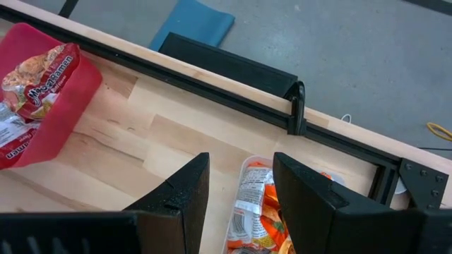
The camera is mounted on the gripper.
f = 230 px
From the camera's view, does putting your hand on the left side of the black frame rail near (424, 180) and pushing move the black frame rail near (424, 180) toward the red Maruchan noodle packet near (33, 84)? no
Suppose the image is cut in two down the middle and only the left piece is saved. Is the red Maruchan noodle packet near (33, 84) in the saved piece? yes
